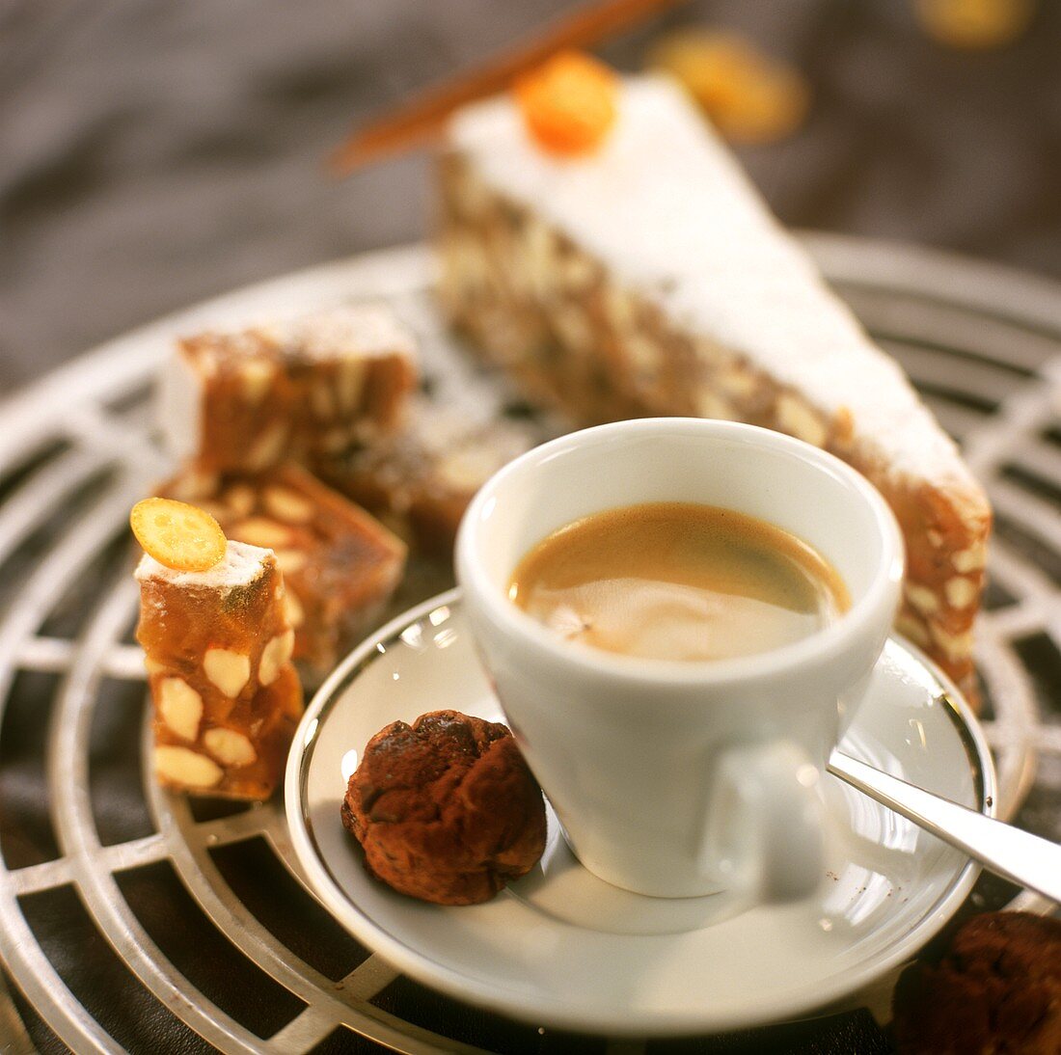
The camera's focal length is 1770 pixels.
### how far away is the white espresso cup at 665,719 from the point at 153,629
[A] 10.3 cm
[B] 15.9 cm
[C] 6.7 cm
[A] 10.3 cm

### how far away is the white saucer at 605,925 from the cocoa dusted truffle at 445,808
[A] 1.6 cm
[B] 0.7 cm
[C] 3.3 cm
[C] 3.3 cm

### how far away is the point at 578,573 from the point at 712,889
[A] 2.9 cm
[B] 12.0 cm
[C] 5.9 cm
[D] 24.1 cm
[C] 5.9 cm

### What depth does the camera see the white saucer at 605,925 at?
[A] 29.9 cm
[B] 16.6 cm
[A] 29.9 cm

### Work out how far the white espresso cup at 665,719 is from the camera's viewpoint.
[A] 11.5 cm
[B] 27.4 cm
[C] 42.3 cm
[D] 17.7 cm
[B] 27.4 cm

